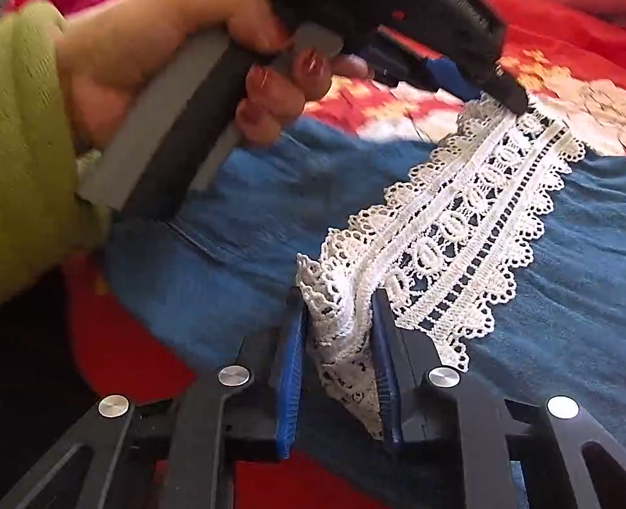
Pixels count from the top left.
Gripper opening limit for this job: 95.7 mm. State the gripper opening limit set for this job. 95.7 mm
does the camera sit more than 20 cm from pixel <31, 120> no
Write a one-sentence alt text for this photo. A robot gripper and a hand-held gripping tool hold opposite ends of a white lace strip over blue fabric.
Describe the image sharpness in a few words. Slightly soft and grainy
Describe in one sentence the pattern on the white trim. It has an openwork lace pattern with a row of oval motifs down the middle and scalloped edges.
Relative to the camera, is pixel <194, 214> farther off than pixel <302, 58>? yes
Which has more distance from the camera: pixel <381, 466> or the point at <598, 244>? Use a full sentence. For the point at <598, 244> versus pixel <381, 466>, the deeper object is the point at <598, 244>.
Which is closer: pixel <243, 384>, pixel <174, 240>? Use a full sentence. Depth-wise, of pixel <243, 384> and pixel <174, 240>, the nearer is pixel <243, 384>.
